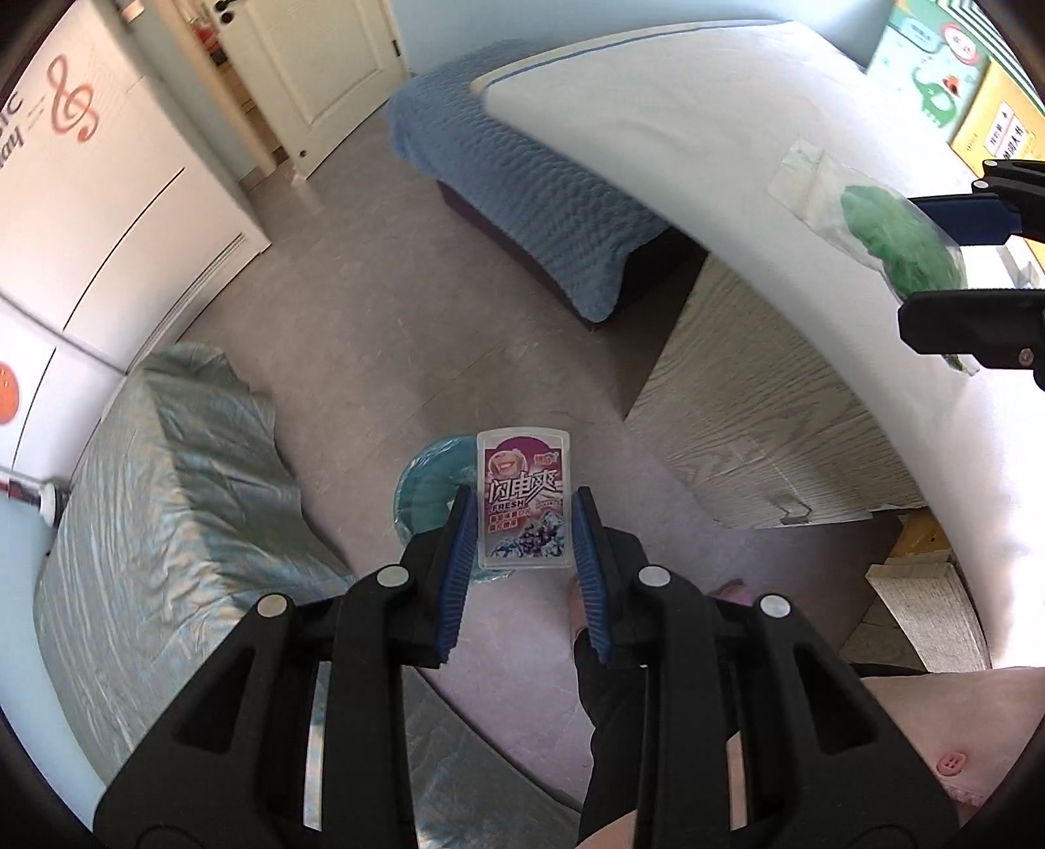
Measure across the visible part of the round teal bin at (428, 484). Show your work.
Physical size ≈ 20.5 cm
Edges: (395, 530), (474, 437)
Apparent size = sqrt((474 - 395)^2 + (530 - 437)^2) = 122 px
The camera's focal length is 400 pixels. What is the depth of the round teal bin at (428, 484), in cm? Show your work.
Distance from the camera = focal length * physical size / apparent size = 400 * 20.5 / 122 = 67.2 cm
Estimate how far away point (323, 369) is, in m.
1.004
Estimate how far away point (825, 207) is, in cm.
18.7
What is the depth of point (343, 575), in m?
0.756
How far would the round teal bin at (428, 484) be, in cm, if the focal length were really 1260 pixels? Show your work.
Distance from the camera = focal length * physical size / apparent size = 1260 * 20.5 / 122 = 211.7 cm
